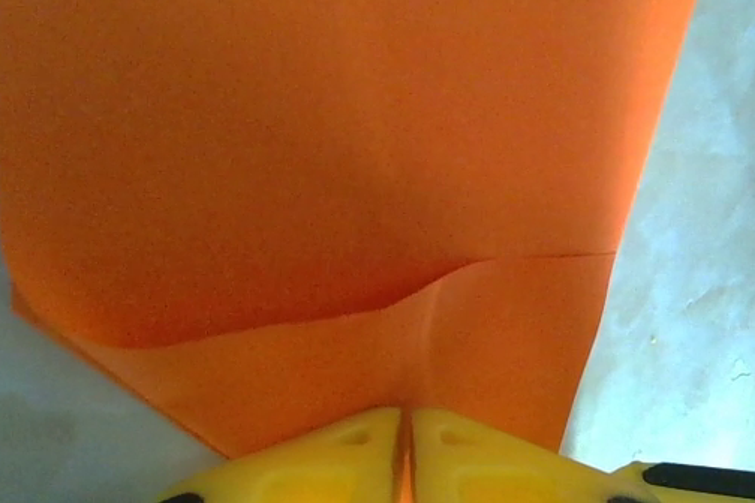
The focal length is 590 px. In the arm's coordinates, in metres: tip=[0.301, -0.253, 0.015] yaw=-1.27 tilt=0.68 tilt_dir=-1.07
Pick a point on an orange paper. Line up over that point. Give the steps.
Orange paper: pixel (300, 89)
Where the gripper would land: (399, 431)
Gap right in the picture ≈ -0.015 m
Gap up in the picture ≈ 0.056 m
Picture right, in the arm's axes = (cos(yaw), sin(yaw)) = (cos(-1.27), sin(-1.27)) = (0.296, -0.955)
Picture up, in the arm's axes = (-sin(yaw), cos(yaw)) = (0.955, 0.296)
Move = gap right × picture right + gap up × picture up = -0.015 × (0.296, -0.955) + 0.056 × (0.955, 0.296) = (0.049, 0.031) m
New position = tip + move = (0.301, -0.253) + (0.049, 0.031) = (0.350, -0.222) m
Distance to move = √(0.049² + 0.031²) = 0.058 m
Lined up before the move (within 0.02 m)? 0.058 ≥ 0.02, so no
